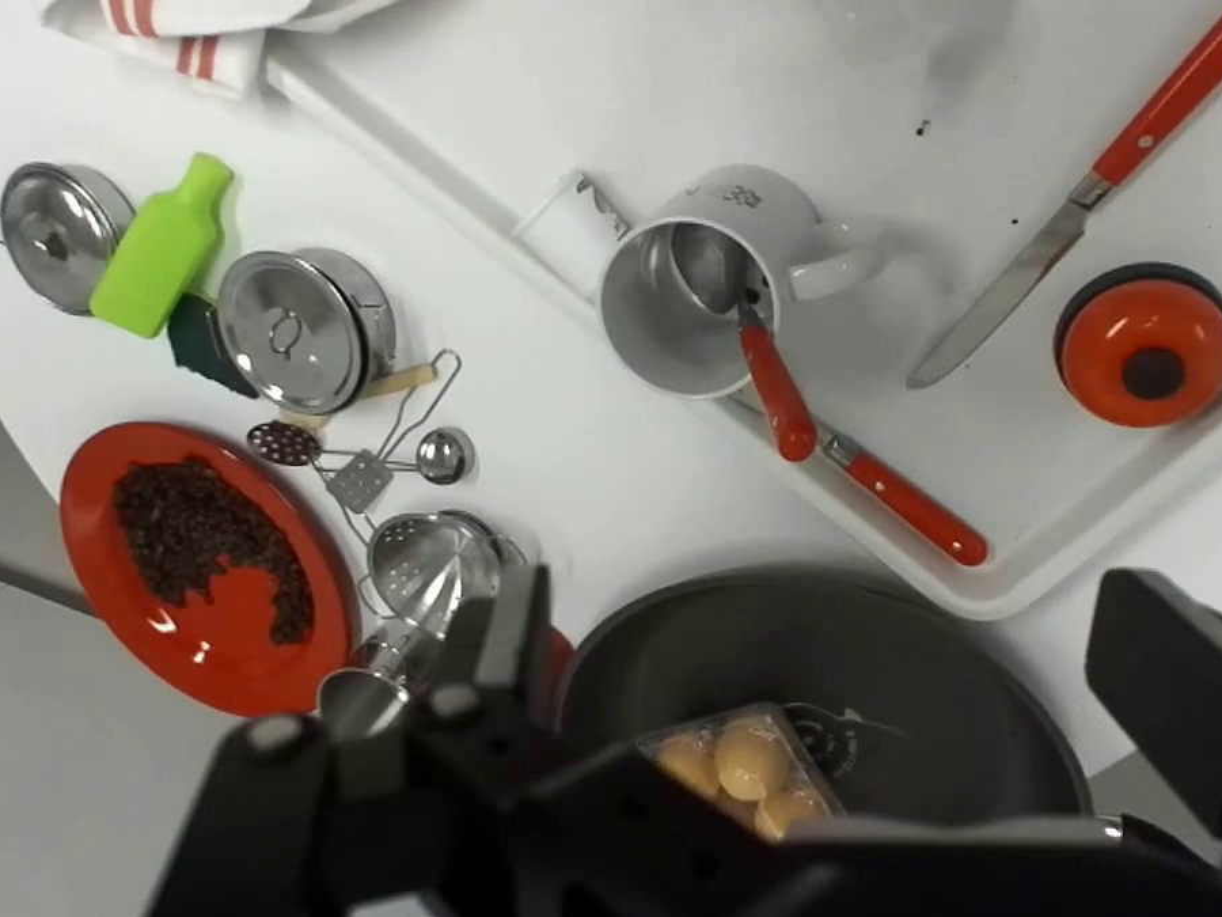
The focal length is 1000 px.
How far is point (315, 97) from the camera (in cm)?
52.0
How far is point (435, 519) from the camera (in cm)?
64.3
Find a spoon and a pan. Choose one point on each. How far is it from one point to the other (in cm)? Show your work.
Spoon: at (766, 366), depth ≈ 39.1 cm
Pan: at (914, 659), depth ≈ 58.7 cm
Offset in the image plane ≈ 18.8 cm
Depth offset = 58.7 − 39.1 = 19.6 cm
Total distance = √(offset in the image plane² + depth offset²) = √(18.8² + 19.6²) = 27.2 cm
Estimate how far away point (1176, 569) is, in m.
0.502
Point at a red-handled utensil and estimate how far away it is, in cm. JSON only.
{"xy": [914, 508], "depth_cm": 53.1}
